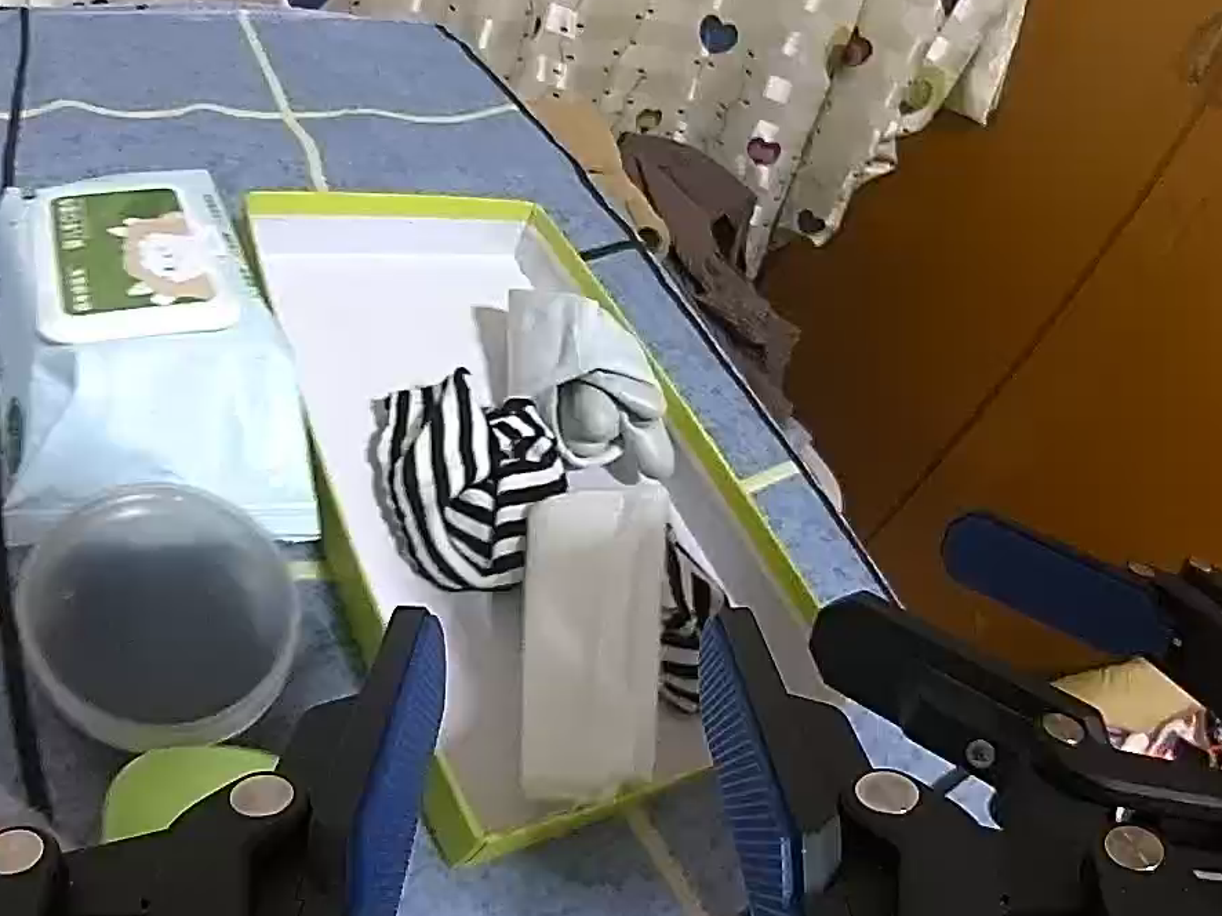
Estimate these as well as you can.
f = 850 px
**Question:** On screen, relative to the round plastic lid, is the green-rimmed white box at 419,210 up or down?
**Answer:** Up.

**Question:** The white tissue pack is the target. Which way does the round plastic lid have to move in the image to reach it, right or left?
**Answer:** Right.

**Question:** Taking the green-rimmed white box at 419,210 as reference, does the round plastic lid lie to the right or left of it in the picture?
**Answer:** Left.

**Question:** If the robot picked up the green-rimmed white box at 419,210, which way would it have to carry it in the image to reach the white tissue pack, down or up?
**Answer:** Down.

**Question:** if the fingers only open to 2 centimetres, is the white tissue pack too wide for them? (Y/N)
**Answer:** Y.

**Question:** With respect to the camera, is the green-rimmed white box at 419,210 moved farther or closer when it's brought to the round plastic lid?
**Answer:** Closer.

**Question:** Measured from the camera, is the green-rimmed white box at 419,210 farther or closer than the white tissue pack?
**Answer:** Farther.

